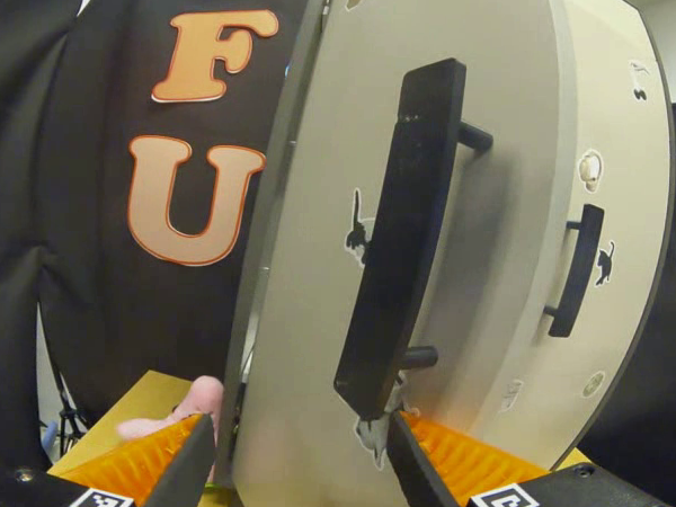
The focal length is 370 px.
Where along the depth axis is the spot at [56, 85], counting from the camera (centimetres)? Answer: Around 56.6 cm.
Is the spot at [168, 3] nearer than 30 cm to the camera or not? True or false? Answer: False.
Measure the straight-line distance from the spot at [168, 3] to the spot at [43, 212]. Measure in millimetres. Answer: Around 677 mm.
